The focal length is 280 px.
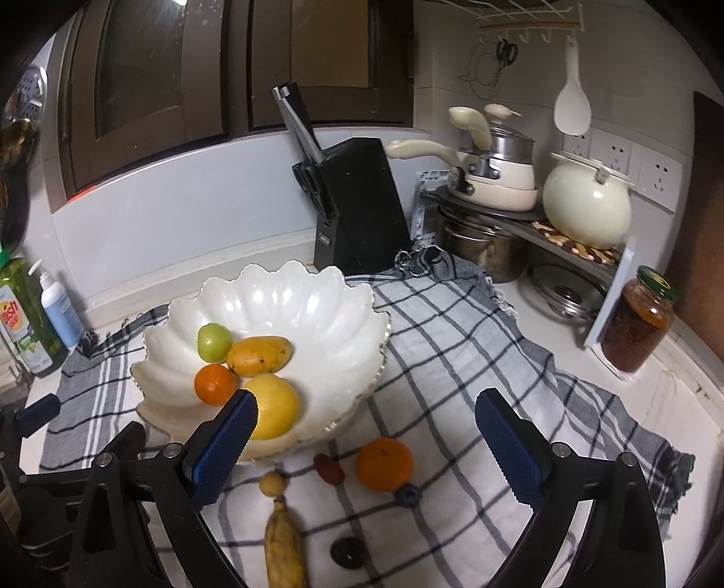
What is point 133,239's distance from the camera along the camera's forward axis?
349 mm

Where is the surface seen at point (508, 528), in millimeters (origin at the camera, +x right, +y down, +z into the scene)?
(121, 185, 158)

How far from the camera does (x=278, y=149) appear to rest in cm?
40.0

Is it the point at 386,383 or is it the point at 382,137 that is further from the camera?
the point at 382,137

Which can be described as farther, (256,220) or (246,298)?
(256,220)

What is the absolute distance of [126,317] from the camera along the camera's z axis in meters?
0.385

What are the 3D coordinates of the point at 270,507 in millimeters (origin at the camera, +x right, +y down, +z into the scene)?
(-80, 166, 182)

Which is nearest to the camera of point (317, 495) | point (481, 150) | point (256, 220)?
point (317, 495)

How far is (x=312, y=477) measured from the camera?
0.210 metres

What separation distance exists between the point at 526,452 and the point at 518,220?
0.417 meters

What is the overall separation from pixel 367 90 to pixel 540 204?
420 millimetres

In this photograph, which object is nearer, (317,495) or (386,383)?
(317,495)

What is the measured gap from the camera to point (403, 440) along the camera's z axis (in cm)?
24.3

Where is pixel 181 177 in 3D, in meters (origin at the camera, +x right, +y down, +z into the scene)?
(-0.301, -0.218, 0.345)

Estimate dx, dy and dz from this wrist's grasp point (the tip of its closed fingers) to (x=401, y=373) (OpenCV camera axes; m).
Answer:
(0.040, 0.035, 0.181)

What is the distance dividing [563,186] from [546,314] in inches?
8.43

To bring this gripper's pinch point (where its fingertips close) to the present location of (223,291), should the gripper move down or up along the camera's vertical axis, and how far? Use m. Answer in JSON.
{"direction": "up", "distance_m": 0.063}

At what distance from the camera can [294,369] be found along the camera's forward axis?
0.306 metres

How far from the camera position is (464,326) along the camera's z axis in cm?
37.3

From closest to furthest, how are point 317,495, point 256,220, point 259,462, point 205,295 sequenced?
point 259,462, point 317,495, point 205,295, point 256,220

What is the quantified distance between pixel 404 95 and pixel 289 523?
739 mm

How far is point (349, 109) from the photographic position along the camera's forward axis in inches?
18.35

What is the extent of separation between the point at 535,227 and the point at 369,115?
1.329 ft

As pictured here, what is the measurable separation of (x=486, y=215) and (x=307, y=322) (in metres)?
0.320

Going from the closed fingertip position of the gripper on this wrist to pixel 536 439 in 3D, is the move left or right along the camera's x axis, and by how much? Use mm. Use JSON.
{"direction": "right", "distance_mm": 52}

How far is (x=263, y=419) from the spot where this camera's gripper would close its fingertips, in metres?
0.129

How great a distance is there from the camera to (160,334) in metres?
0.274
